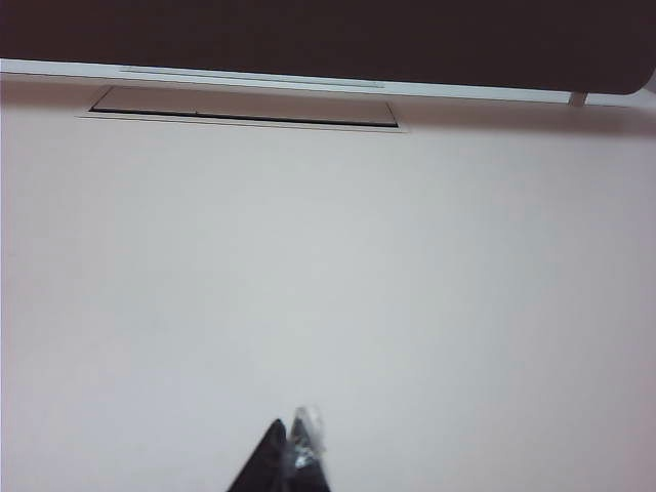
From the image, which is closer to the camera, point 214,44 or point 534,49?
point 214,44

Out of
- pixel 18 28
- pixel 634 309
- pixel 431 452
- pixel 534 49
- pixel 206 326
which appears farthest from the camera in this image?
pixel 534 49

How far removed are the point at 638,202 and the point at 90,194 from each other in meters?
0.523

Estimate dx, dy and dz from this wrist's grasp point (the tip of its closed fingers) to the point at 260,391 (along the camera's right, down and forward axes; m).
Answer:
(-0.030, 0.042, 0.156)

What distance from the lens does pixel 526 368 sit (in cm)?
28.0

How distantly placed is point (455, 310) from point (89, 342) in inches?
9.01

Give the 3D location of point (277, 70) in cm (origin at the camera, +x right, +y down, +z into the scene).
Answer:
(-8.0, -24.5, 65.6)

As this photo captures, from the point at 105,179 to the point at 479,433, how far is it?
0.371m

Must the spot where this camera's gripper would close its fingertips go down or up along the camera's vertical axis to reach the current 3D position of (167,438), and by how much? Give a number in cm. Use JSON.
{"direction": "down", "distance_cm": 5.6}

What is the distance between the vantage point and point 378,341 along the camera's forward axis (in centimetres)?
28.9

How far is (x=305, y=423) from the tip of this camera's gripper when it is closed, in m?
0.152

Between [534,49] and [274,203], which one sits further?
[534,49]

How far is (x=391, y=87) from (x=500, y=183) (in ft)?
0.993

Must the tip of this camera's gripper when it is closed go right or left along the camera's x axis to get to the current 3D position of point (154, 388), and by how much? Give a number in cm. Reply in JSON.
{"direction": "left", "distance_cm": 8.6}

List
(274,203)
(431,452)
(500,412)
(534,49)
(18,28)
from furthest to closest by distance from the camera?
(534,49), (18,28), (274,203), (500,412), (431,452)

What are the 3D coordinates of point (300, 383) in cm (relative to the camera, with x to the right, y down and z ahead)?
(-1.8, 7.7, 25.8)

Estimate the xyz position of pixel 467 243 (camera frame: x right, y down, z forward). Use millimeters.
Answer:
(112, -1, 389)

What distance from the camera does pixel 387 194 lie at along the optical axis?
44.8cm

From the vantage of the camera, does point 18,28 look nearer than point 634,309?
No

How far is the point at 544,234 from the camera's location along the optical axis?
41.0cm

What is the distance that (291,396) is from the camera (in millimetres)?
251

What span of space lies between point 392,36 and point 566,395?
0.532m

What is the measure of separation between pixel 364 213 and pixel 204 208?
0.139 meters

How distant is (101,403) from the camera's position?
0.239 metres

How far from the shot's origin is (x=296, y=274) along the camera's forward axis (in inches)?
13.27

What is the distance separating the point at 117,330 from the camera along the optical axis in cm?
28.0

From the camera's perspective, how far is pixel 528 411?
10.04 inches
